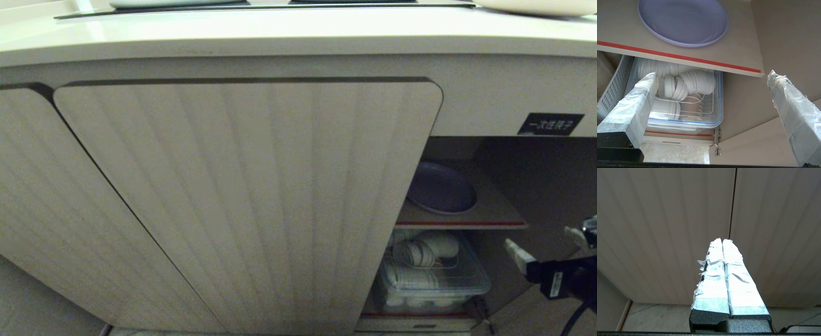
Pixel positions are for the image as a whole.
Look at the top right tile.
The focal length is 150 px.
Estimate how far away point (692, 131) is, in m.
0.598
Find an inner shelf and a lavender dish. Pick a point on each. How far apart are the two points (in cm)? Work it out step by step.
Inner shelf: pixel (739, 58), depth ~ 33.9 cm
Lavender dish: pixel (683, 22), depth ~ 34.5 cm
Difference across the image ~ 15.4 cm
Depth difference = 34.5 - 33.9 = 0.6 cm
Straight-line distance = sqrt(difference across the image**2 + depth difference**2) = sqrt(15.4**2 + 0.6**2) = 15.4 cm
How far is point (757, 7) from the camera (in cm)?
39.8
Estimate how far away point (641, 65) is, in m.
0.510
